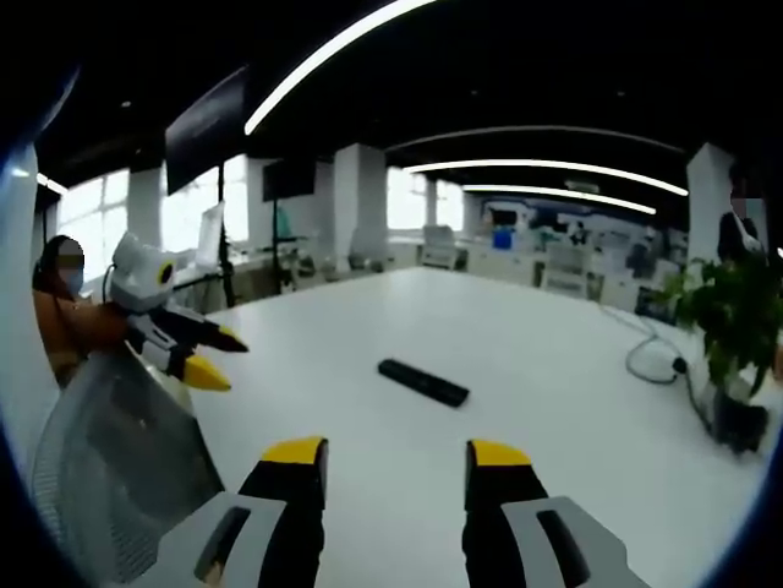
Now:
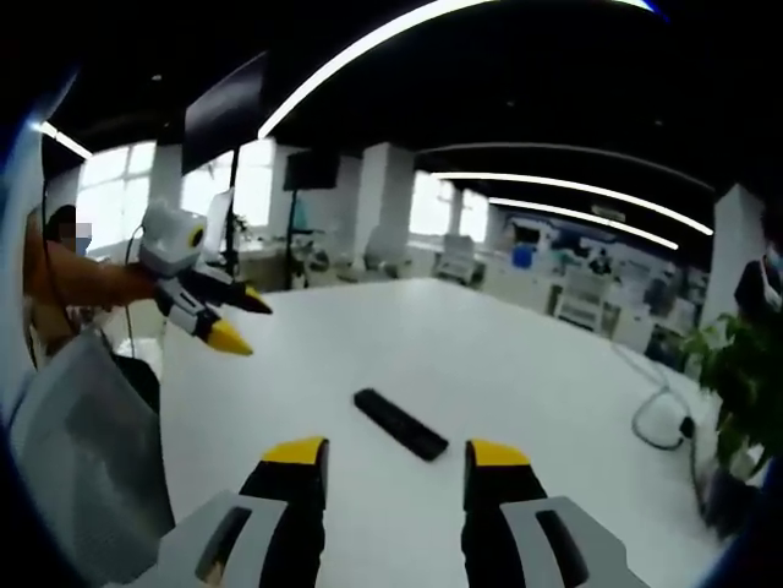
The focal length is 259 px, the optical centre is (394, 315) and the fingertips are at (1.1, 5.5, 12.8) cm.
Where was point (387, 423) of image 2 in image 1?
[410, 383]
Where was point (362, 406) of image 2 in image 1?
[386, 372]
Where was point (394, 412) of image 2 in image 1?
[416, 374]
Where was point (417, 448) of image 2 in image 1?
[441, 396]
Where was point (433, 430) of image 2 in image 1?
[454, 384]
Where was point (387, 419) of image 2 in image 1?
[410, 380]
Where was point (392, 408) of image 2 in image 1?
[414, 372]
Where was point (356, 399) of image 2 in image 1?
[379, 368]
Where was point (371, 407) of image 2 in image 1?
[394, 372]
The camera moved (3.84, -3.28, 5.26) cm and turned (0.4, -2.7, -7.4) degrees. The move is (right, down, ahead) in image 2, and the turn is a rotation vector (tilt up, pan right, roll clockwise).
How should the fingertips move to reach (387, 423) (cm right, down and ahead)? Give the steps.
Same point in image 1: (410, 383)
Lens distortion: too large to triangulate
Depth by eye ≈ 31.2 cm
Right of the camera ≈ -0.9 cm
Down from the camera ≈ 13.8 cm
Offset = (right, down, depth) - fingertips = (-0.9, 13.8, 31.2) - (1.1, 5.5, 12.8) = (-2.0, 8.3, 18.4) cm
If I closed now, would that point be between the fingertips? no
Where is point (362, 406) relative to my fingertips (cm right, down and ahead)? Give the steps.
Same point in image 1: (386, 372)
Lens distortion: too large to triangulate
Depth by eye ≈ 34.2 cm
Right of the camera ≈ -4.4 cm
Down from the camera ≈ 12.6 cm
Offset = (right, down, depth) - fingertips = (-4.4, 12.6, 34.2) - (1.1, 5.5, 12.8) = (-5.5, 7.1, 21.4) cm
If I closed now, would that point be between the fingertips? no
